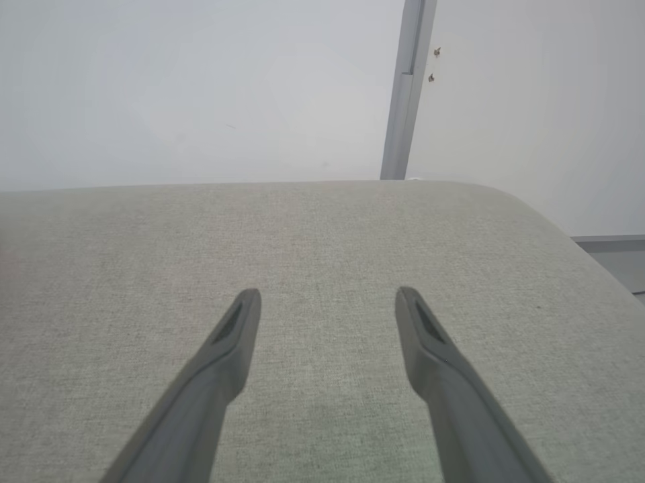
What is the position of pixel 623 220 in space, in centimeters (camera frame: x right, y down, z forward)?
(78.0, -5.5, 83.7)

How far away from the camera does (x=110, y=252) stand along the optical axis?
0.259 m

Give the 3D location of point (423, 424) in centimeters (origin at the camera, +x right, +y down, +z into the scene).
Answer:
(5.1, 9.4, 16.8)

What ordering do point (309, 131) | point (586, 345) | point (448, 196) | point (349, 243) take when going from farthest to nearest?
point (309, 131), point (448, 196), point (349, 243), point (586, 345)

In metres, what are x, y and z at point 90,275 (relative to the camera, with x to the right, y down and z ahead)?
(-0.168, 0.025, 0.236)

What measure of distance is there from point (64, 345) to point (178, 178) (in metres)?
0.400

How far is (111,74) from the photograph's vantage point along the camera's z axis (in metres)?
0.443

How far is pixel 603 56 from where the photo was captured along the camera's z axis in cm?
58.0

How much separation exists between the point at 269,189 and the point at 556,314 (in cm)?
29.7

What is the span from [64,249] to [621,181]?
1048 millimetres

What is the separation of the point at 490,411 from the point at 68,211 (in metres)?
0.372

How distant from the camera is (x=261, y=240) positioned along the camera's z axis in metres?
0.283

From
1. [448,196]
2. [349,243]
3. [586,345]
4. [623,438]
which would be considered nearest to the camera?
[623,438]

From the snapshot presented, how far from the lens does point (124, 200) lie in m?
0.333

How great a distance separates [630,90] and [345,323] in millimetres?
803

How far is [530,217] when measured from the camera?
36.5 centimetres

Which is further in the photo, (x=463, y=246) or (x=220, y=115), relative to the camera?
(x=220, y=115)

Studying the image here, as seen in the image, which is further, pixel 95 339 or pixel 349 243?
pixel 349 243

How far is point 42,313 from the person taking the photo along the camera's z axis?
206 mm

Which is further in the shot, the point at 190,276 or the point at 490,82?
the point at 490,82

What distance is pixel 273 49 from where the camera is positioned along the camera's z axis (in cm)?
46.2

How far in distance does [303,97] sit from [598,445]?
505 mm

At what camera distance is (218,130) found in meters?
0.513
